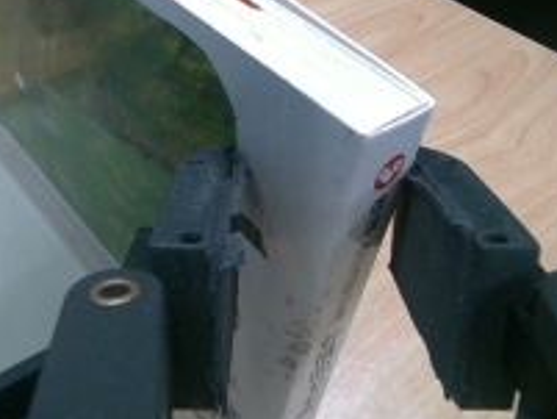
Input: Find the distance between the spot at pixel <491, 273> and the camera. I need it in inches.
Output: The spot at pixel <491, 273> sits about 2.9in away.
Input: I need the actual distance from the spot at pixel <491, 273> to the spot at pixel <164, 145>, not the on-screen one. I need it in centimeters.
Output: 6.9cm
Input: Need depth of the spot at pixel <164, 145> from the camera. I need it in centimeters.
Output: It's roughly 12.0cm from the lens.
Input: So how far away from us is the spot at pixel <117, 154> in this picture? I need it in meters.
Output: Roughly 0.149m from the viewpoint.
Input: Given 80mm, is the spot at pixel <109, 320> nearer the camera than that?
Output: yes
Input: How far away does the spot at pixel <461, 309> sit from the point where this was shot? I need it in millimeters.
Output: Somewhere near 77mm.
